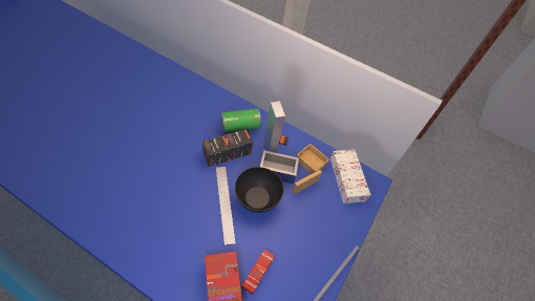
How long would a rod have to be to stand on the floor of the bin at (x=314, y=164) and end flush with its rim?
Roughly 2.9 centimetres.
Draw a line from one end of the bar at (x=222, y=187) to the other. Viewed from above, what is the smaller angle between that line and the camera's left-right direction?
Roughly 80 deg.
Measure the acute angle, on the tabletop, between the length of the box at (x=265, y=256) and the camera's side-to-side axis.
Roughly 60 deg.
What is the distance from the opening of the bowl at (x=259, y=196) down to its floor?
Roughly 5.9 centimetres.
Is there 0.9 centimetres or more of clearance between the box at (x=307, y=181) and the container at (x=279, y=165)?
Yes.
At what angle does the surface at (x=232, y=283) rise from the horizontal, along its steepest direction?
Roughly 0 deg.
